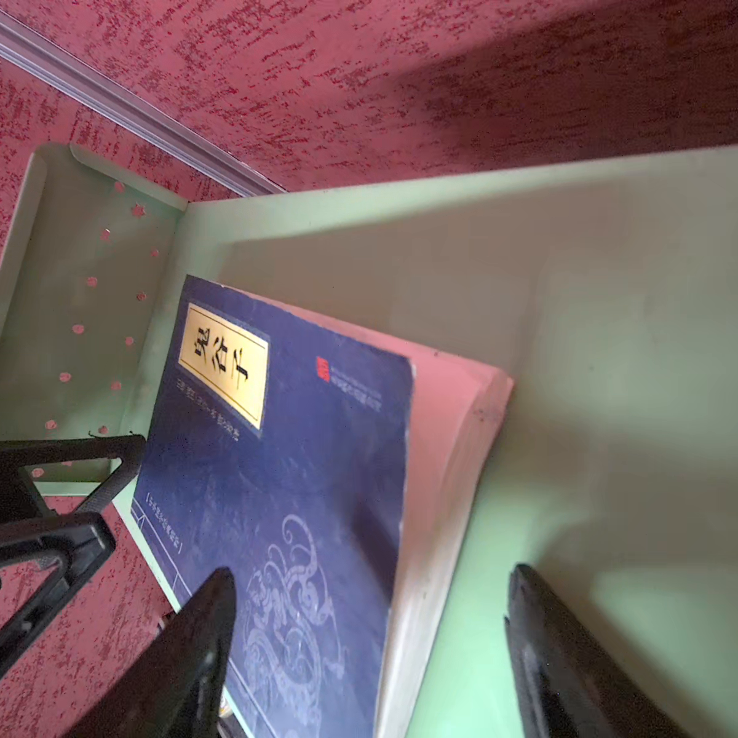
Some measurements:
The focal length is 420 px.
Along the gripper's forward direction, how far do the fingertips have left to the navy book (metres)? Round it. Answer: Estimated 0.05 m.
